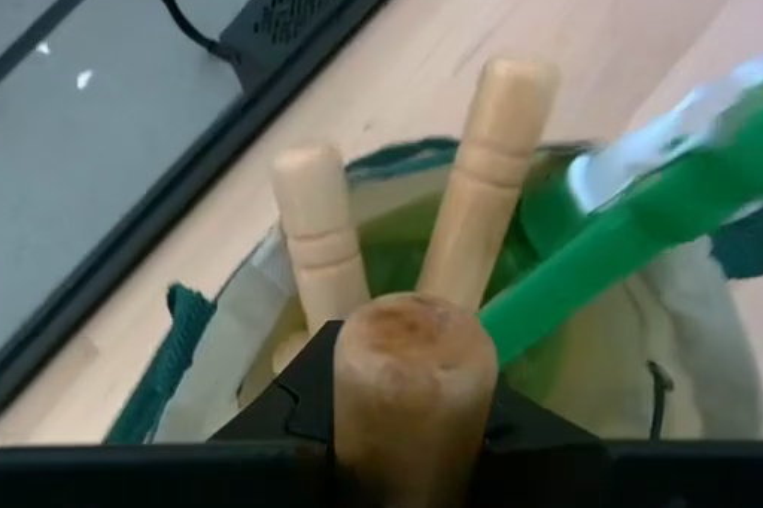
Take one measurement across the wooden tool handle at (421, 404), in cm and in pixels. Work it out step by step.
Physical size: about 2.0 cm
Endpoints: (334, 404), (489, 404)
Apparent size = 489 - 334 = 155 px
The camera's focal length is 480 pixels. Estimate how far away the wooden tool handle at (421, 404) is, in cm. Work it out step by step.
Depth = focal length * physical size / apparent size = 480 * 2.0 / 155 = 6.2 cm
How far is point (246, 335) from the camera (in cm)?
12.1
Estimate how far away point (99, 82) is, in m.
1.232
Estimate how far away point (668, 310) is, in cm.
11.0
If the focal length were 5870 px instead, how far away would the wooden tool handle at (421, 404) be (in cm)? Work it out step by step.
Depth = focal length * physical size / apparent size = 5870 * 2.0 / 155 = 75.7 cm
